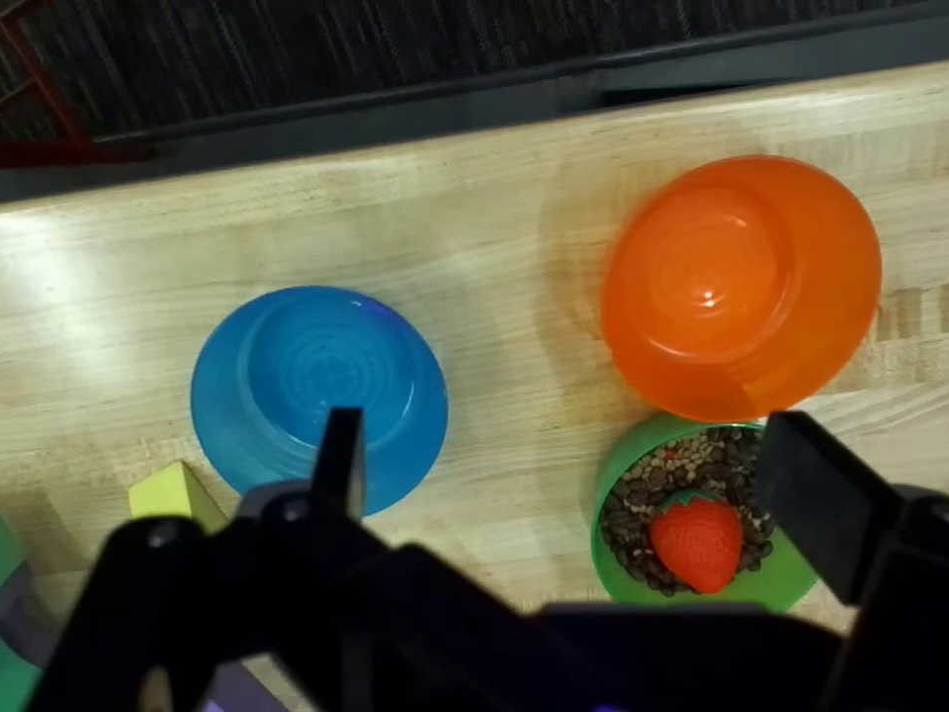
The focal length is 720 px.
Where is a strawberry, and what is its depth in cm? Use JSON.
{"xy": [695, 527], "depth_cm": 35.5}
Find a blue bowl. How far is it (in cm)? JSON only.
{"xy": [313, 349], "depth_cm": 37.0}
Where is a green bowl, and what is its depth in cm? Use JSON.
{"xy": [770, 586], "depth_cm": 37.6}
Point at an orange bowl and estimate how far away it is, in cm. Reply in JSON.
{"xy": [743, 273], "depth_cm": 35.8}
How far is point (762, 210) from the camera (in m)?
0.34
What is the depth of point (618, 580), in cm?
37.6
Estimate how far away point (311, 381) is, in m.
0.38
